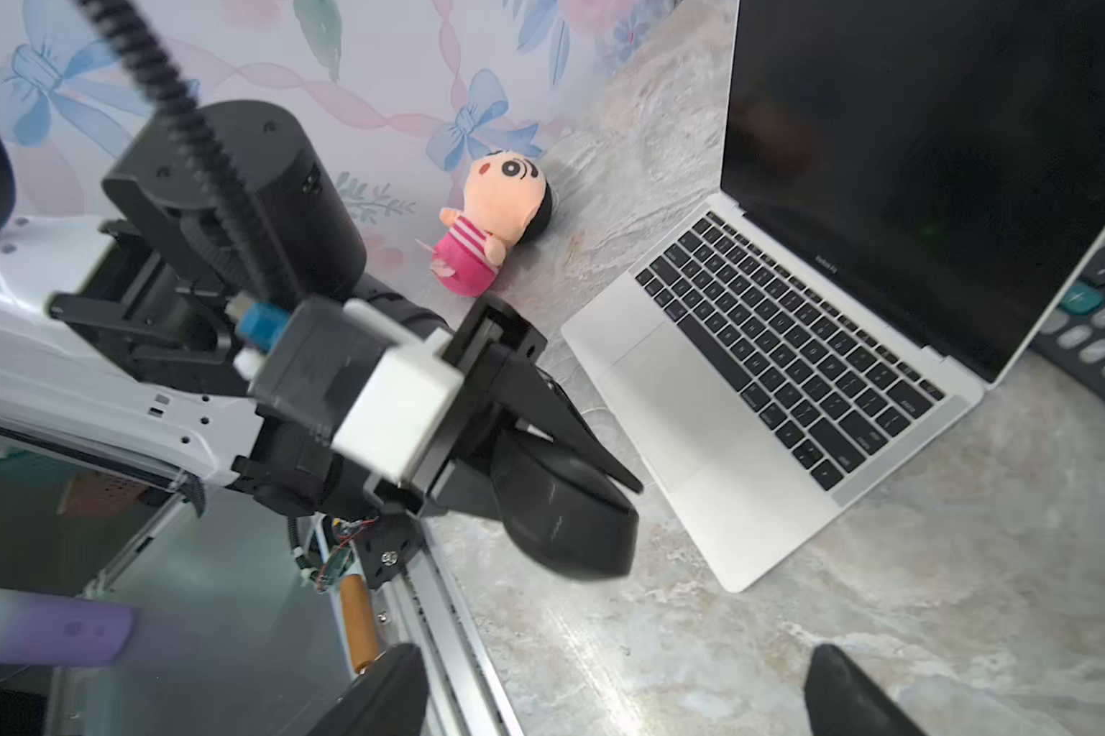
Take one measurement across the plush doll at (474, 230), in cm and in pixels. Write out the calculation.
Real size ~ 16.7 cm
Edges: (434, 272), (536, 167)
Size in the image = sqrt((536 - 434)**2 + (272 - 167)**2) = 146 px
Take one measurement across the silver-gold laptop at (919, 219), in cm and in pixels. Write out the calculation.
Real size ~ 28.6 cm
Edges: (731, 86), (1048, 311)
Size in the image = sqrt((1048 - 731)**2 + (311 - 86)**2) = 389 px
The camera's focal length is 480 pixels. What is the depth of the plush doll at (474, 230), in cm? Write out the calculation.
Depth = focal length * real size / size in the image = 480 * 16.7 / 146 = 54.9 cm
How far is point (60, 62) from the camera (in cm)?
44.4
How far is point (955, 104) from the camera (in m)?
0.271
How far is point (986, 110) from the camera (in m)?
0.260
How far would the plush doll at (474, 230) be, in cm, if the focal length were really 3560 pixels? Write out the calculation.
Depth = focal length * real size / size in the image = 3560 * 16.7 / 146 = 407.2 cm
